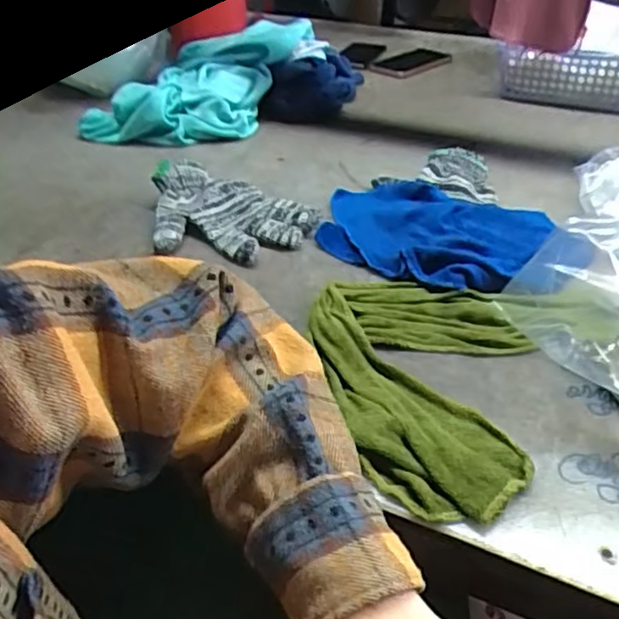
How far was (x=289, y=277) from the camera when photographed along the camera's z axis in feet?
2.019

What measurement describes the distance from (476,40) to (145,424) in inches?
50.27

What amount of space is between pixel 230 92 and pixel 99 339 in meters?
0.670

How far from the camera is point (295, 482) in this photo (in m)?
0.353

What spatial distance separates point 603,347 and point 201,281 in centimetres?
32.5

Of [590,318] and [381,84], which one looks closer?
[590,318]

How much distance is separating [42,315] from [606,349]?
1.371 feet

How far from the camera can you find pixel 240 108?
950 millimetres

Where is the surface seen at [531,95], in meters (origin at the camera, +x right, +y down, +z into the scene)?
(0.375, -0.362, 1.073)

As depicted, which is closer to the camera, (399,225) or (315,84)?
(399,225)

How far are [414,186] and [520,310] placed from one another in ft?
0.816

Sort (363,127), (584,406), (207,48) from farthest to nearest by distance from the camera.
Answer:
1. (207,48)
2. (363,127)
3. (584,406)

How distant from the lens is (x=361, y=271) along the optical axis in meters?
0.619

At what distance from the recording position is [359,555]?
12.63 inches

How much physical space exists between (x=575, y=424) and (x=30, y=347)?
0.363m

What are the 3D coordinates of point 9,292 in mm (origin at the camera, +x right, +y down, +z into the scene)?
(-146, -8, 310)

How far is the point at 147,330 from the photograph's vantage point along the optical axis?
1.248ft

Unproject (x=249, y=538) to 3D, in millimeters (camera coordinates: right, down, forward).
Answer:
(-34, 131, 364)

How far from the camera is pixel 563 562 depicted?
367 millimetres

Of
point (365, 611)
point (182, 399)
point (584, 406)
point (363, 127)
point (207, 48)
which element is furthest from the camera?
point (207, 48)

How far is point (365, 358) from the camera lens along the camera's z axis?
1.632 feet

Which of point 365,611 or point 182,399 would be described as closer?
point 365,611

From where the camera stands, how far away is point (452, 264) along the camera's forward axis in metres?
0.567
